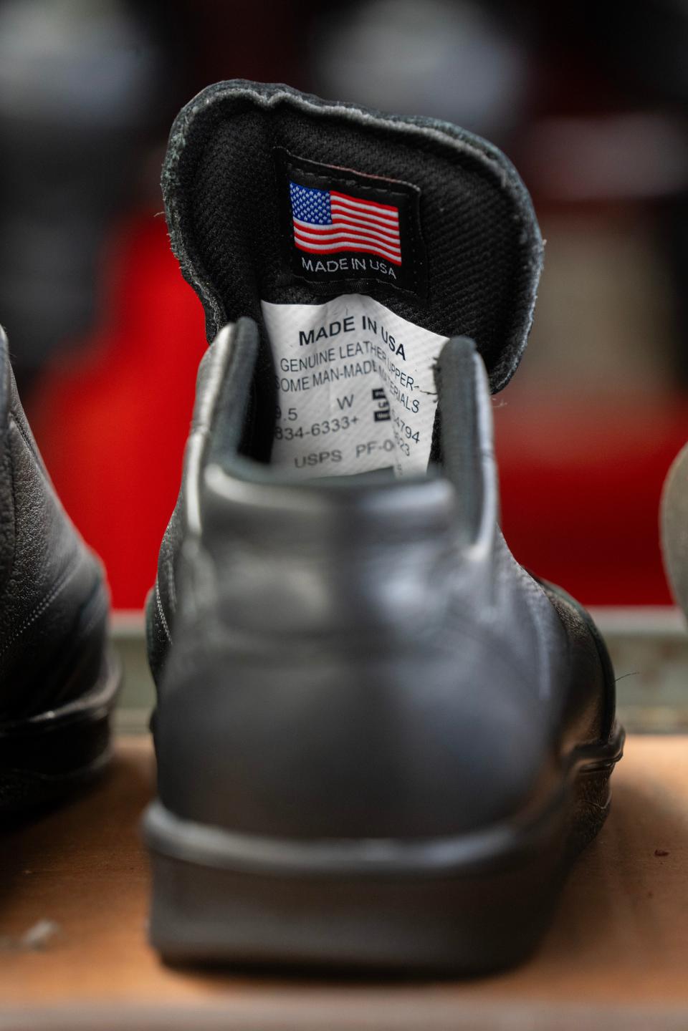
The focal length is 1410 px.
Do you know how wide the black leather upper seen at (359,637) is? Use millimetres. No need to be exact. 91
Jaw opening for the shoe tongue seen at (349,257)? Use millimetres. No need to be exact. 81
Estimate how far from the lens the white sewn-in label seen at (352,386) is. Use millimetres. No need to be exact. 360
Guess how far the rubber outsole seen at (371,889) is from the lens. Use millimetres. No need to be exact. 262
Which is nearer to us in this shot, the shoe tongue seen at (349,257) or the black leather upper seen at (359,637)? black leather upper
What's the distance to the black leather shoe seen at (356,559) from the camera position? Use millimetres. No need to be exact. 269
